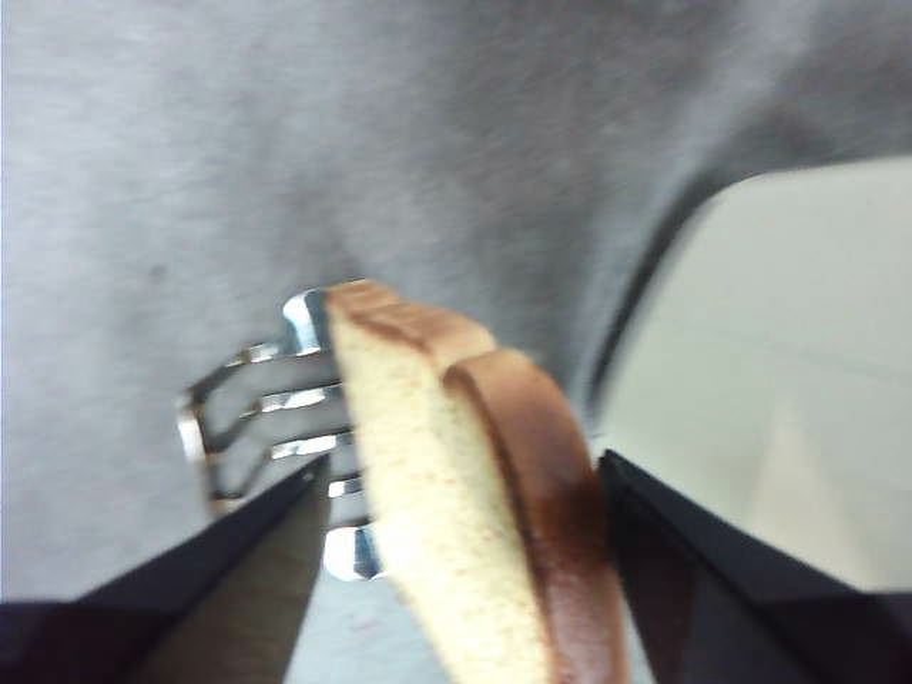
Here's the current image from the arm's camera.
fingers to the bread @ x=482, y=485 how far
I'd put it at 0.017 meters.
